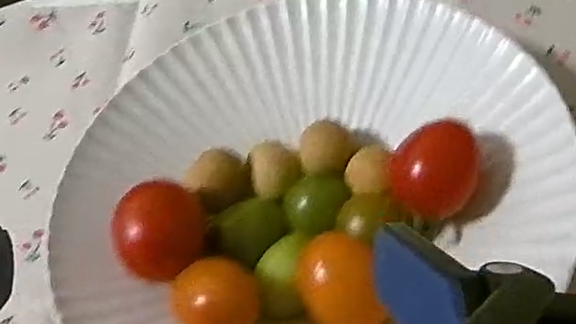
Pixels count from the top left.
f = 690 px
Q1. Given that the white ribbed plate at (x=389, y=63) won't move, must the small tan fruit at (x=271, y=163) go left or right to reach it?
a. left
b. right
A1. b

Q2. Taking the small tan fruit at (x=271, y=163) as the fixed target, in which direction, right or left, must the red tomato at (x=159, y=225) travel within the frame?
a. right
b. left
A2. a

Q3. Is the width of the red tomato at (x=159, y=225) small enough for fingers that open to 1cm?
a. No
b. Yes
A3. a

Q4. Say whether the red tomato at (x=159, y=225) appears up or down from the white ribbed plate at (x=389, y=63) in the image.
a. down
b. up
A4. a

